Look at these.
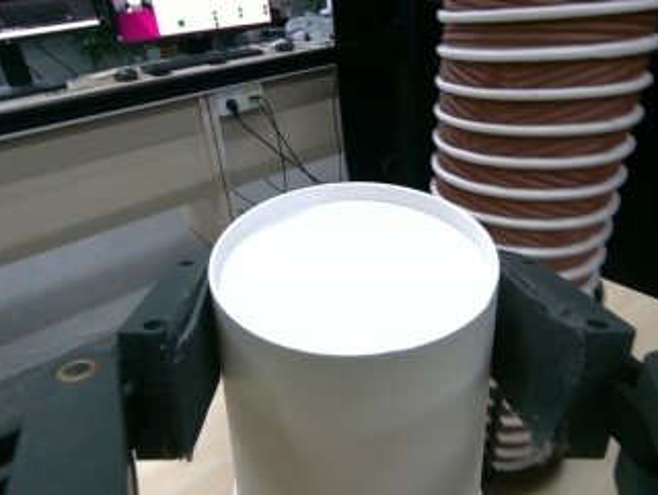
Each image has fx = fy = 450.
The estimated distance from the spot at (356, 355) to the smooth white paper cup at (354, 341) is 0.4 centimeters.
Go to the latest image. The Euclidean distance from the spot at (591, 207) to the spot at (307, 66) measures 101.5 centimeters.
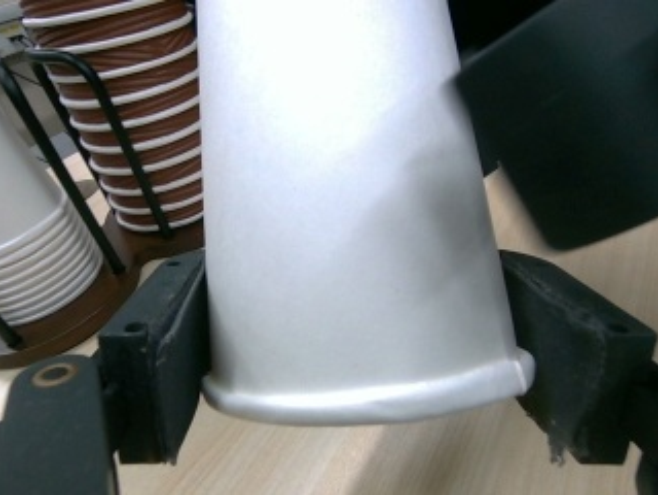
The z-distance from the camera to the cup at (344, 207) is 6.6 centimeters.
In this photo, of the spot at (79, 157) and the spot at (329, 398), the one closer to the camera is the spot at (329, 398).
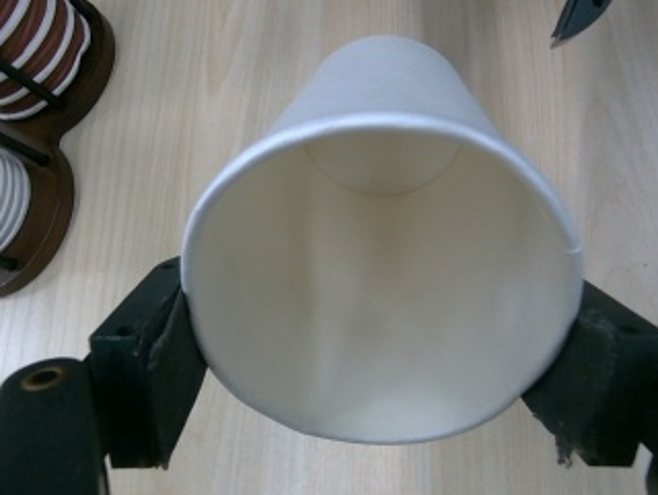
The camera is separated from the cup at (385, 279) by 11.7 centimeters.
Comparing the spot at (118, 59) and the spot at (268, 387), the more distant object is the spot at (118, 59).
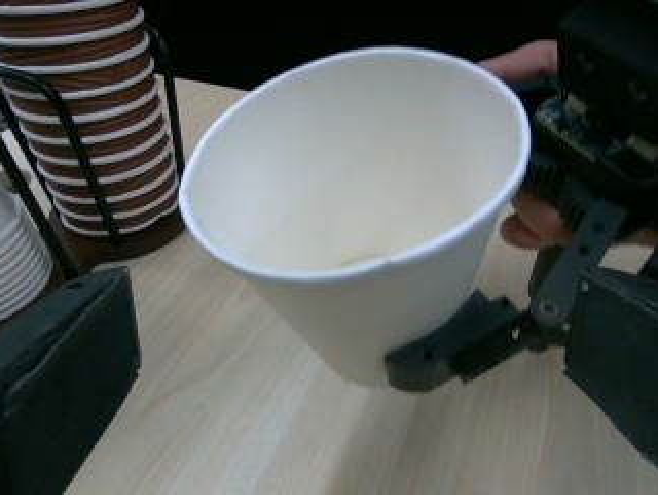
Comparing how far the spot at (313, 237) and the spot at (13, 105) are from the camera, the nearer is the spot at (313, 237).
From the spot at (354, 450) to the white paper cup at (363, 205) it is 12.6 centimeters.
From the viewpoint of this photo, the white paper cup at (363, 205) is 15.3 centimeters away.
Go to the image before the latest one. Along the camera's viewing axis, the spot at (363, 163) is 14.3 centimeters out.
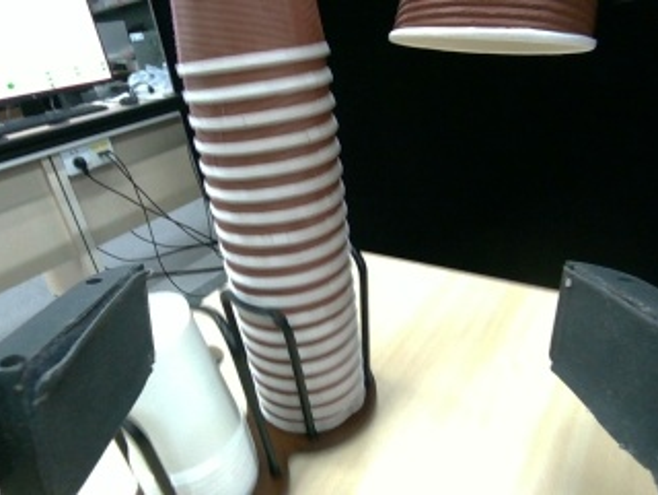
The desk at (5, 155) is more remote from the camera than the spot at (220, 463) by 60.0 centimeters.
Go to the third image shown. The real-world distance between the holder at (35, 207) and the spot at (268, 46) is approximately 16.4 centimeters.
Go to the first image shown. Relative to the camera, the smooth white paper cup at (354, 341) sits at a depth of 7.4 centimeters.
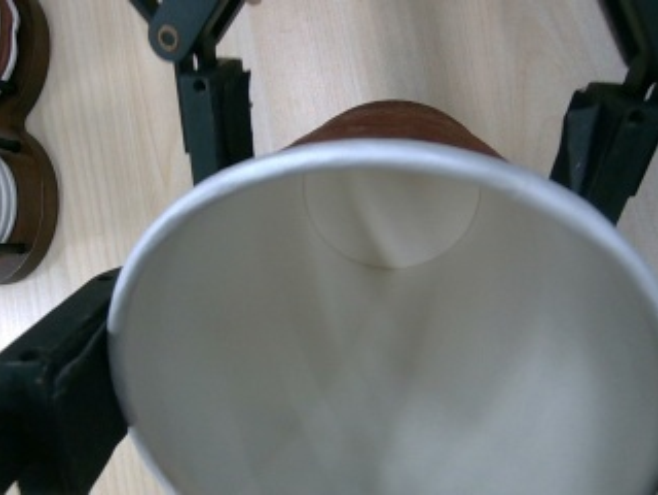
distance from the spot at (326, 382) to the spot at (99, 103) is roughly 24.7 centimeters
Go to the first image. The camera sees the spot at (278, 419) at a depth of 7.9 centimeters.
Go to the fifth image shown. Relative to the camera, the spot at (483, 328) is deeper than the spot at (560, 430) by 10.7 centimeters.
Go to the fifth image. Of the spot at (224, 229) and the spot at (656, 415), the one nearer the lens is the spot at (656, 415).
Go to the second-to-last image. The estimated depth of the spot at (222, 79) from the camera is 22.4 centimeters.
